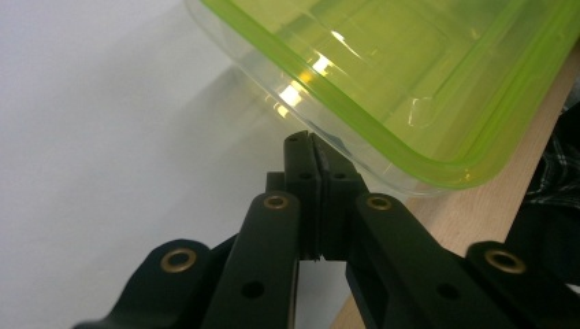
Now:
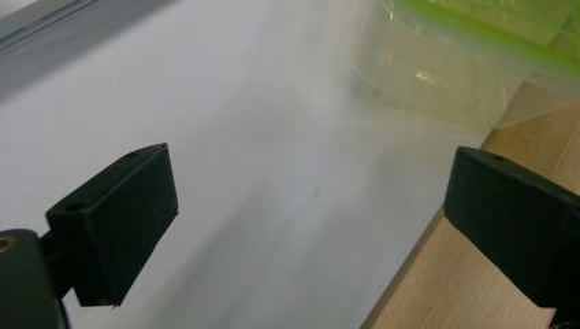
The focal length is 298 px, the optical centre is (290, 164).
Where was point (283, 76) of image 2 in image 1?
[207, 74]
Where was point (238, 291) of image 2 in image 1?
out of view
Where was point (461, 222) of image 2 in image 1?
on the gripper
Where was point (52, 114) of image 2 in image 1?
out of view
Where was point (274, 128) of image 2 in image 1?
[192, 148]
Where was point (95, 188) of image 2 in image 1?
on the gripper
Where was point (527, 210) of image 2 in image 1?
on the gripper
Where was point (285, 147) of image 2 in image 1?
[205, 175]
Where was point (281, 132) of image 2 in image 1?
[201, 154]
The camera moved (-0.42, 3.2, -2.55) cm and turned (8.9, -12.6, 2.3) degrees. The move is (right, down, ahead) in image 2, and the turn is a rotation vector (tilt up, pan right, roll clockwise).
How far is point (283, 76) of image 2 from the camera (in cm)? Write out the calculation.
Match in image 1: (207, 74)
Lens distortion: small
Corrected for the turn = (207, 74) rotated by (-8.9, 12.6, -2.3) degrees = (274, 127)
Parallax in y = 127 - 76 = 51 px
Pixels from centre = 127 - 164 = -37 px
Depth = (focal length * move down - pixels from centre * move ahead) / parallax = (298 * 3.2 - (-37) * (-2.55)) / 51 = (953.6 - 94.35) / 51 = 859.25 / 51 = 16.8 cm
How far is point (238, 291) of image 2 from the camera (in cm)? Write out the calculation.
Match in image 1: out of view, so can't triangulate
Estimated depth ≈ 11.3 cm
